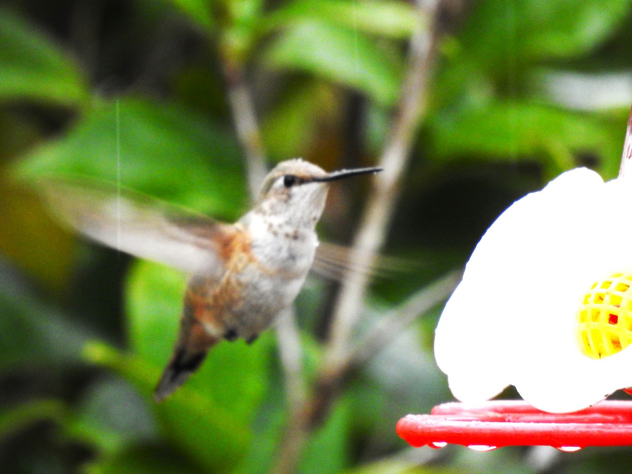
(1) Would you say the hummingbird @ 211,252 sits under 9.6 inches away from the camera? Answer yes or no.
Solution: No.
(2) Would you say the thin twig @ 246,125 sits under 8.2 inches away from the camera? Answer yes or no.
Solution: No.
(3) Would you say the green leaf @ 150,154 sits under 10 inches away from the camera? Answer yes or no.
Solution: No.
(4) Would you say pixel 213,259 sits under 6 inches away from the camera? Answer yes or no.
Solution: No.
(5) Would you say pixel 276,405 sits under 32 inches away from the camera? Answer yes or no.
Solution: Yes.
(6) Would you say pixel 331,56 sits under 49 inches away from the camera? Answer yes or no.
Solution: Yes.
